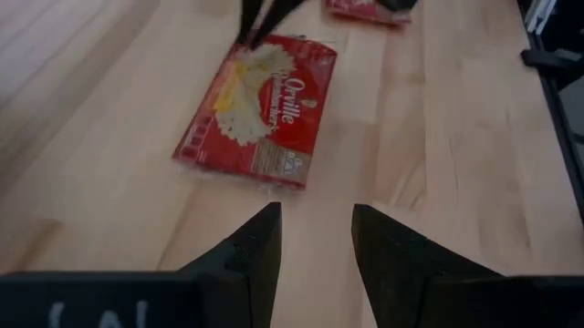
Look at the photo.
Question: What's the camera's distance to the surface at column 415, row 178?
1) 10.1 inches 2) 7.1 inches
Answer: 1)

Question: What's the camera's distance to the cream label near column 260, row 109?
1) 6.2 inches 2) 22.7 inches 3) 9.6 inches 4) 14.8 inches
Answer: 3)

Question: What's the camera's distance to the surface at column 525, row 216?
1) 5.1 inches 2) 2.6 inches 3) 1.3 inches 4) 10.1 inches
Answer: 4)

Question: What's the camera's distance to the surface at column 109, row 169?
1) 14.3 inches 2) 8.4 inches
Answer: 2)

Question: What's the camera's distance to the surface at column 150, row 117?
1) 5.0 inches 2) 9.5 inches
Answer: 2)

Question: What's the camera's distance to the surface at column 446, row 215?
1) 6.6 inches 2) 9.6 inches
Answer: 2)

